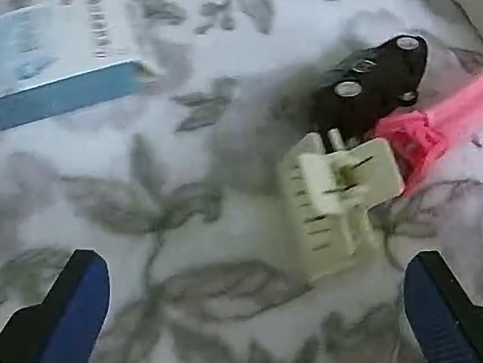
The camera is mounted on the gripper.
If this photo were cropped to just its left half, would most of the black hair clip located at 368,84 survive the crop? no
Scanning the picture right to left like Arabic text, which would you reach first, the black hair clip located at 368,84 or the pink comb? the pink comb
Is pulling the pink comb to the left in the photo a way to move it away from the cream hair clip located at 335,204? no
